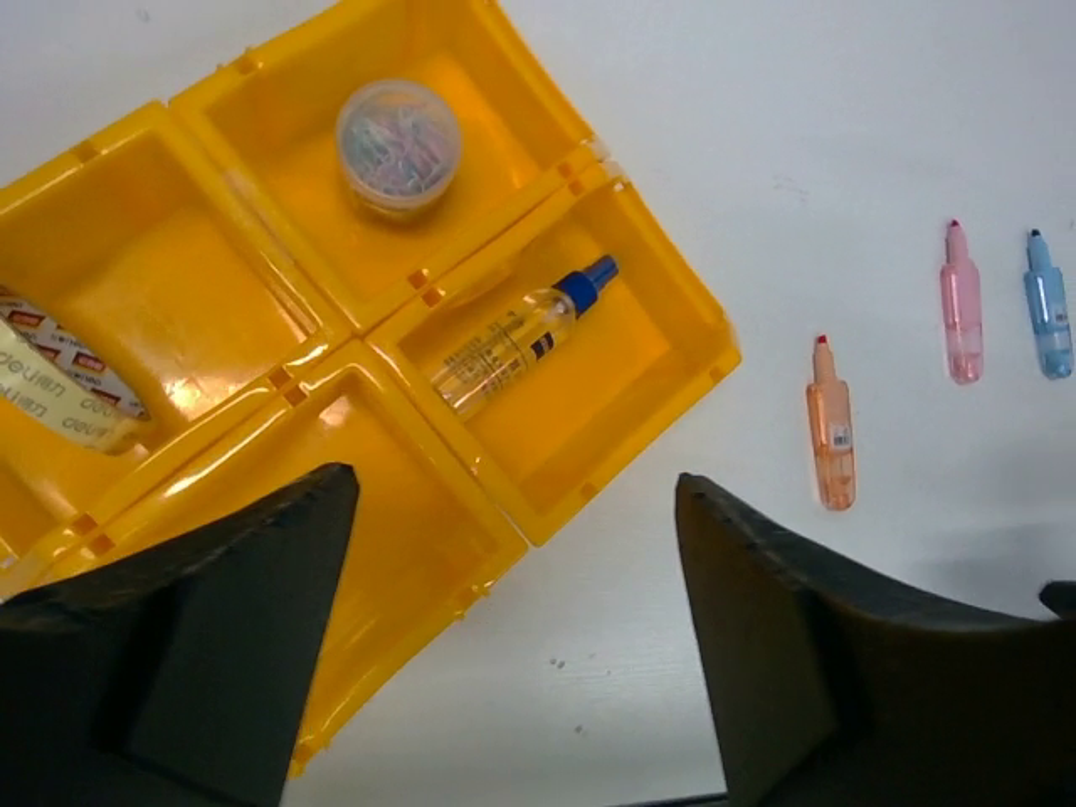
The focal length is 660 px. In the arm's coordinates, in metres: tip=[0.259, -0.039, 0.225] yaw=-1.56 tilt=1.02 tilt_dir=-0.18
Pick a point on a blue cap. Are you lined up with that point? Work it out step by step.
Blue cap: at (584, 284)
Spot straight below the gripper: (405, 481)
Error right in the picture ≈ 0.090 m
Error up in the picture ≈ 0.108 m
Picture right, in the arm's axes = (cos(yaw), sin(yaw)) = (cos(-1.56), sin(-1.56)) = (0.011, -1.000)
Picture up, in the arm's axes = (-sin(yaw), cos(yaw)) = (1.000, 0.011)
Move = error right × picture right + error up × picture up = 0.090 × (0.011, -1.000) + 0.108 × (1.000, 0.011) = (0.109, -0.089) m
Target = tip + move = (0.259, -0.039) + (0.109, -0.089) = (0.368, -0.128) m
Length of the move = √(0.109² + (-0.089)²) = 0.141 m
Lined up (within 0.02 m)? 0.141 ≥ 0.02, so no
